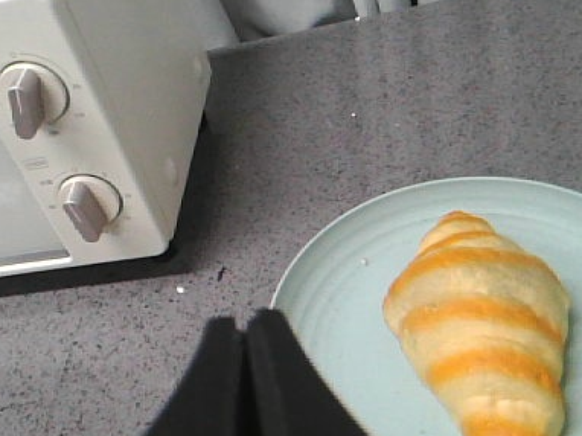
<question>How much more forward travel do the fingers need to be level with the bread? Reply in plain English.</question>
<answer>7.6 inches forward.</answer>
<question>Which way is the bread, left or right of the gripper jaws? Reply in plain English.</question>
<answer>It's right for the bread.</answer>
